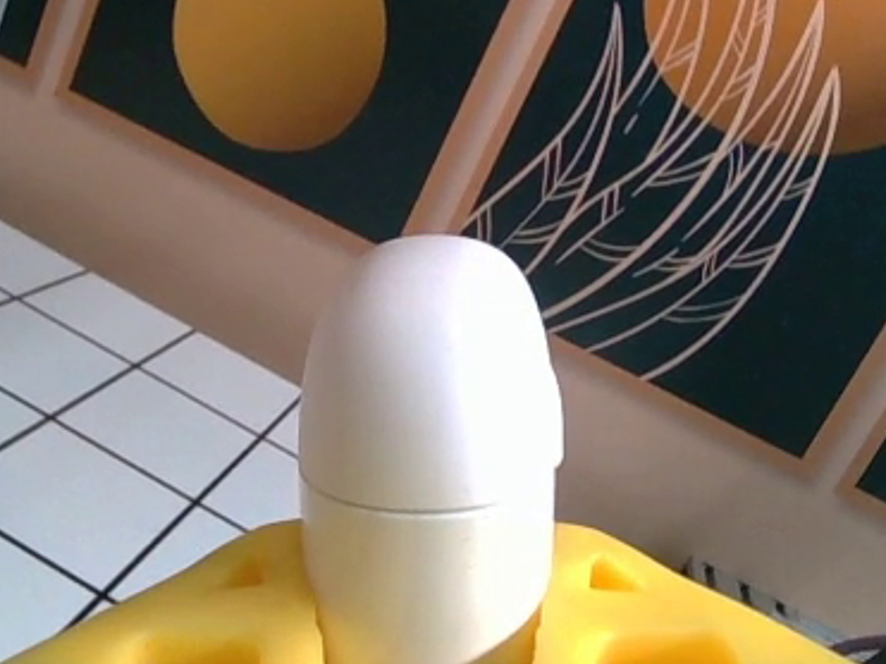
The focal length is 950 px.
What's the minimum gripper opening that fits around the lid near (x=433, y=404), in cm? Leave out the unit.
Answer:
2.0
